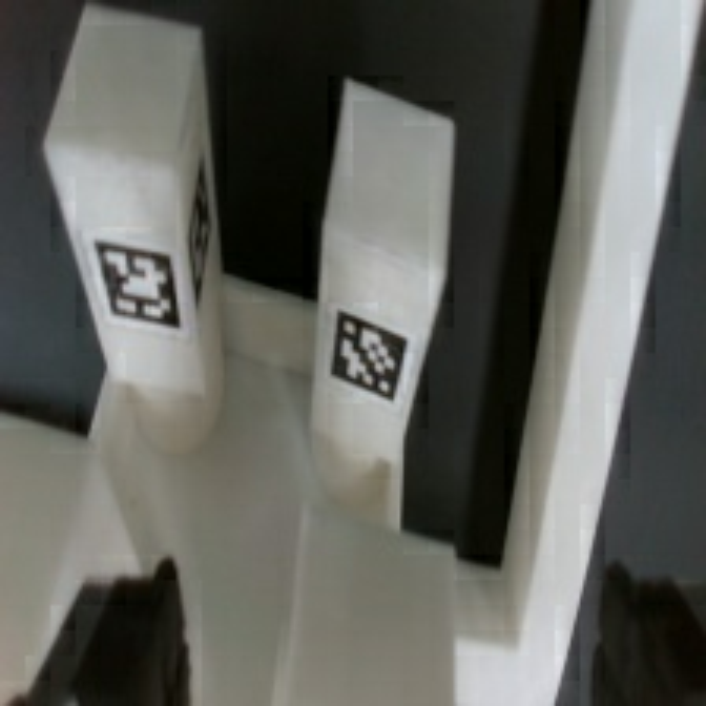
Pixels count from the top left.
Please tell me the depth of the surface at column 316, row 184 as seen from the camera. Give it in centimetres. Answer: 19.2 centimeters.
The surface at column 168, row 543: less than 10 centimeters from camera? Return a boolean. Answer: False
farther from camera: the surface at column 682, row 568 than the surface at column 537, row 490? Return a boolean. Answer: True
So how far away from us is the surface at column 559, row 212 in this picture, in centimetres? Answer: 19.3 centimeters.
